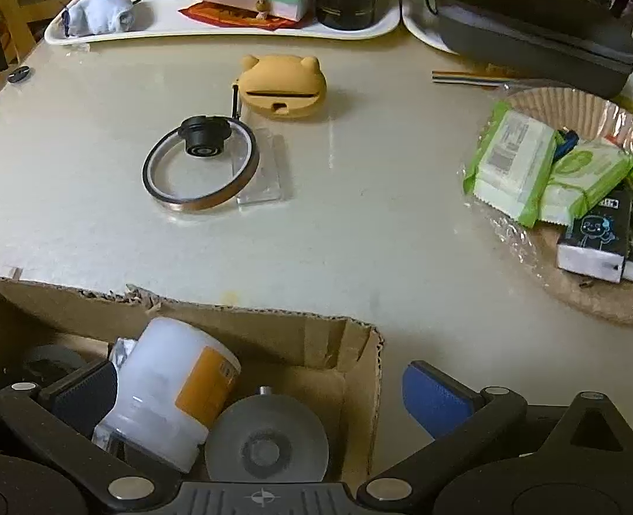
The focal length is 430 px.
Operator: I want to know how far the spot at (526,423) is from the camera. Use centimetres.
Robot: 8.7 centimetres.
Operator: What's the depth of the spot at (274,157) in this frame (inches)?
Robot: 13.1 inches.
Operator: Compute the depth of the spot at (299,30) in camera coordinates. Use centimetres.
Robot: 39.1 centimetres.
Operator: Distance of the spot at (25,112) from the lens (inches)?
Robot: 14.7 inches.
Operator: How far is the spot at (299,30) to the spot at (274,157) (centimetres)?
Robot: 15.7 centimetres.
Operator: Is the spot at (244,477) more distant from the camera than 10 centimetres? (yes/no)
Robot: Yes.
